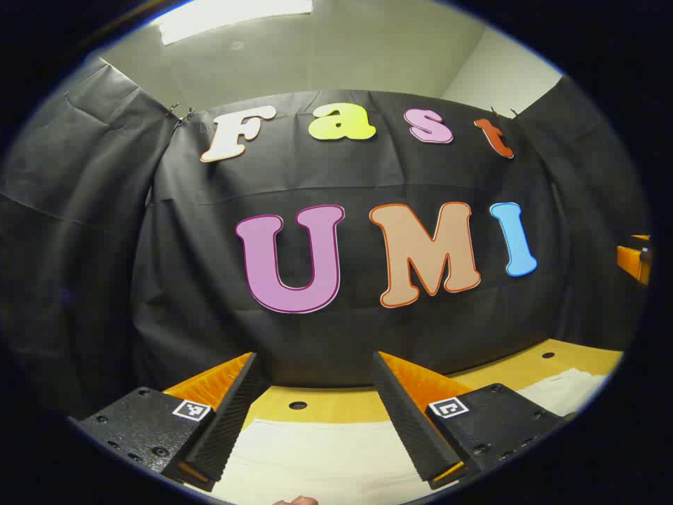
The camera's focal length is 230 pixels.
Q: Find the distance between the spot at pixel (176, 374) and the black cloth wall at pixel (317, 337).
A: 490 millimeters
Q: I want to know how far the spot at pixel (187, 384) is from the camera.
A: 73 millimeters
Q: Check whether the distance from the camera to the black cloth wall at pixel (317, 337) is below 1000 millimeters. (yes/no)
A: yes
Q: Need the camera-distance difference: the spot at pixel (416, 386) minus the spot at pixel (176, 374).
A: -382 millimeters
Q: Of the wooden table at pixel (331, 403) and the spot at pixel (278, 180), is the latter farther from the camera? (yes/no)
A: yes
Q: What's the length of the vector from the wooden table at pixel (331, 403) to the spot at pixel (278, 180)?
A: 744 millimeters
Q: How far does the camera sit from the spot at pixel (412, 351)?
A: 532 millimeters
